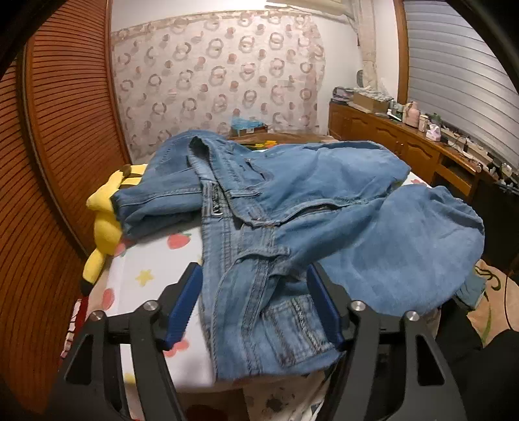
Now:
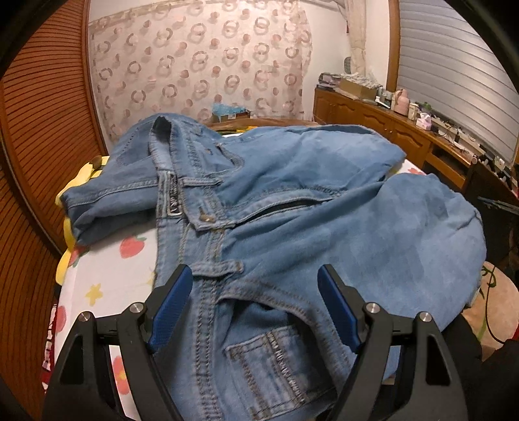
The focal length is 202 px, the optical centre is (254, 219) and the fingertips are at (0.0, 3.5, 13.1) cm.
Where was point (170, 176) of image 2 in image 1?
[212, 185]
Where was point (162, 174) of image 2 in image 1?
[205, 183]
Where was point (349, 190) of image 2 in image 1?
[362, 199]
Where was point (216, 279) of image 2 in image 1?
[269, 259]
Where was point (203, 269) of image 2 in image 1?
[259, 250]
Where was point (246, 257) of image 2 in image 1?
[289, 245]
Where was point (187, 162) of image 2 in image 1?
[229, 177]
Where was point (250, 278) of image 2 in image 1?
[294, 261]
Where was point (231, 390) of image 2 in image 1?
[264, 342]
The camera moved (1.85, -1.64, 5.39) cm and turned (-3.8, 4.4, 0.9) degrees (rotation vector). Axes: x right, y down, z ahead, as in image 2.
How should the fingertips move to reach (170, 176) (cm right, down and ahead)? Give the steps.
Same point in image 1: (212, 185)
Lens distortion: too large to triangulate
Depth by eye ≈ 22.4 cm
Right of the camera ≈ -10.1 cm
Down from the camera ≈ -5.1 cm
From the fingertips = (right, down, depth) − fingertips = (-10.1, -5.1, 22.4) − (0.0, 3.5, 13.1) = (-10.1, -8.6, 9.3) cm
Between the fingers? no
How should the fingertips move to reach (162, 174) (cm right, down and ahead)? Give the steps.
Same point in image 1: (205, 183)
Lens distortion: too large to triangulate
Depth by eye ≈ 22.1 cm
Right of the camera ≈ -11.2 cm
Down from the camera ≈ -5.4 cm
From the fingertips = (right, down, depth) − fingertips = (-11.2, -5.4, 22.1) − (0.0, 3.5, 13.1) = (-11.2, -8.9, 9.0) cm
Between the fingers? no
